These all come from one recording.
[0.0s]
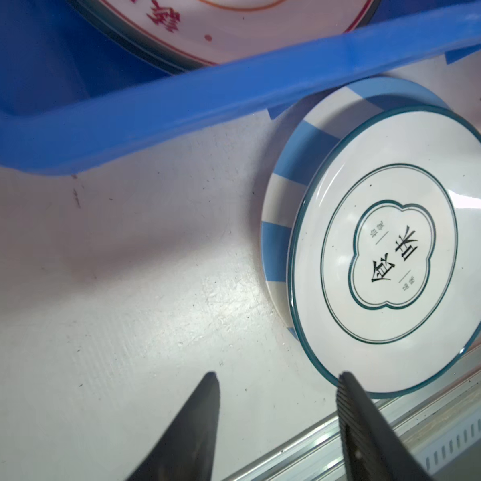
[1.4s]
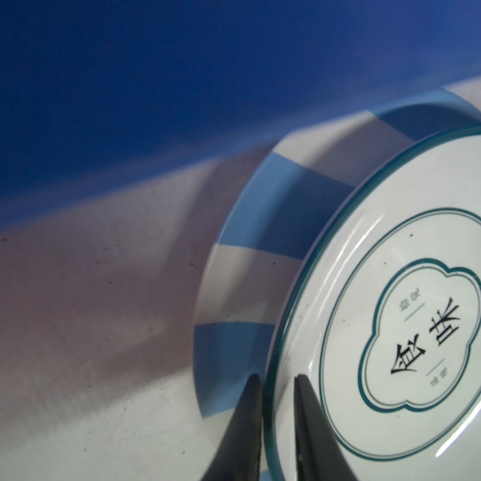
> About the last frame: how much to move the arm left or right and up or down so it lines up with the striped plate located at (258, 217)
left 0.6 cm, up 4.9 cm
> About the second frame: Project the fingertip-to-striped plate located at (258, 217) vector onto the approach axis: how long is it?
approx. 3.1 cm
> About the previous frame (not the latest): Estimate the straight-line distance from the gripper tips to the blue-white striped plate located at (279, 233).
approx. 9.7 cm
